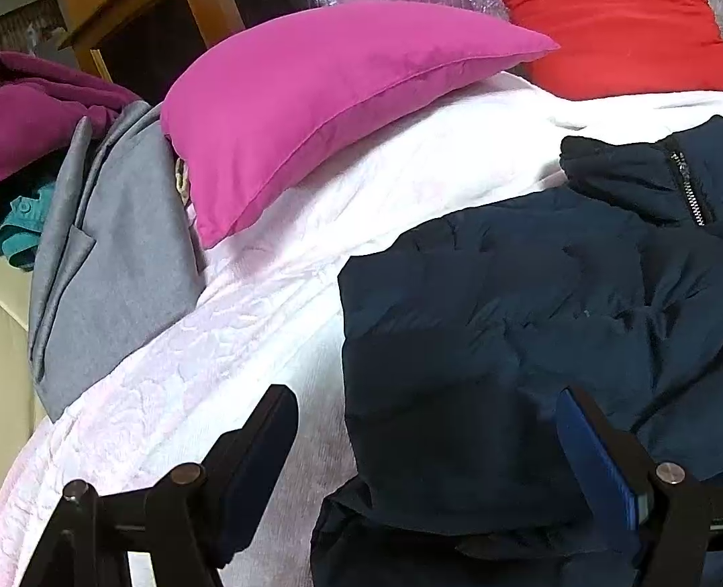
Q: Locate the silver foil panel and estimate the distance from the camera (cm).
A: I'd need a view that shows the silver foil panel, and this one doesn't.
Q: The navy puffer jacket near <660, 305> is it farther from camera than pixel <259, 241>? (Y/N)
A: N
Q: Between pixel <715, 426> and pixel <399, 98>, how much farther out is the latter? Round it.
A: 24 cm
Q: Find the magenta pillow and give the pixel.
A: <317, 104>
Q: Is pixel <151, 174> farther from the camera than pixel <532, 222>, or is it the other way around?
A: pixel <151, 174>
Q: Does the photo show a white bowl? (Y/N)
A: N
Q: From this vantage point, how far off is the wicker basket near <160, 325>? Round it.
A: This photo doesn't show any wicker basket.
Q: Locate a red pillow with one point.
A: <613, 10>
